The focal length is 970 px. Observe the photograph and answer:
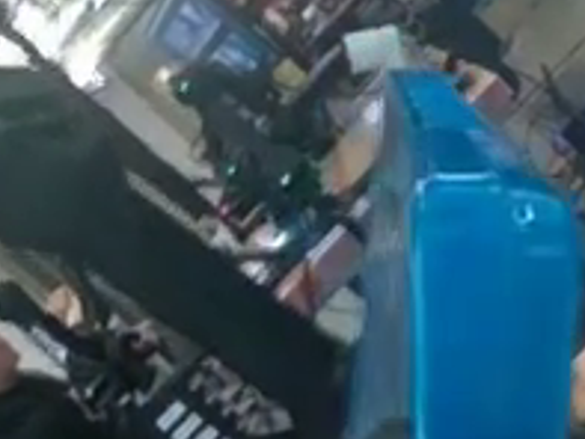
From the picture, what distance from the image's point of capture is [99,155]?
49.2 cm

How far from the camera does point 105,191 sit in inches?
19.52

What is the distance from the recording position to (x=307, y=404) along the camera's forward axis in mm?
528

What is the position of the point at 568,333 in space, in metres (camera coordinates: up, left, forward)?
(-0.009, -0.022, 0.075)

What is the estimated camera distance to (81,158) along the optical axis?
48.5cm

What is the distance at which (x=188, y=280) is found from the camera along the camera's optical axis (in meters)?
0.519

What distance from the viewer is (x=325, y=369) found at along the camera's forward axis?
0.531m

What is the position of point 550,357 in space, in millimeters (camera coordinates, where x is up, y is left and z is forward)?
(-11, -21, 75)

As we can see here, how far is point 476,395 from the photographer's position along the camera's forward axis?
76 mm

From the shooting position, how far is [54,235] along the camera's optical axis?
19.12 inches

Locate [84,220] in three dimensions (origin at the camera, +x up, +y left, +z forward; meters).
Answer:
(-0.002, 0.102, 0.493)

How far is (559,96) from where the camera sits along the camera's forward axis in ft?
10.076
